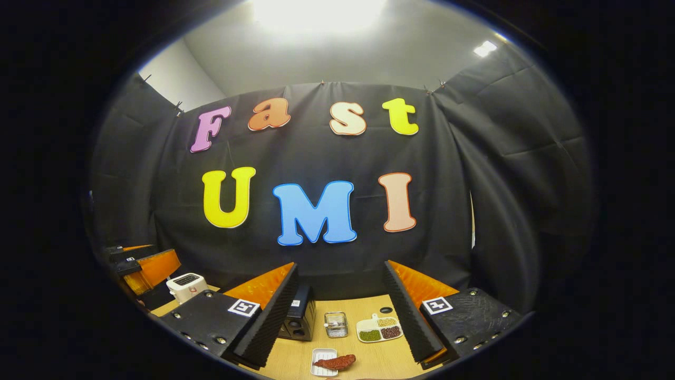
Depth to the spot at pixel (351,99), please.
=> 83.0 cm
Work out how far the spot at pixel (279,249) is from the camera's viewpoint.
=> 68.8 cm
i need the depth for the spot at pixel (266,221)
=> 69.9 cm
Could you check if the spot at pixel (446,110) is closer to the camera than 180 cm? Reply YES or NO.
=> YES
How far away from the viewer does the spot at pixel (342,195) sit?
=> 75.2 cm
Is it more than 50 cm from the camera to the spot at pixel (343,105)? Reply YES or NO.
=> YES
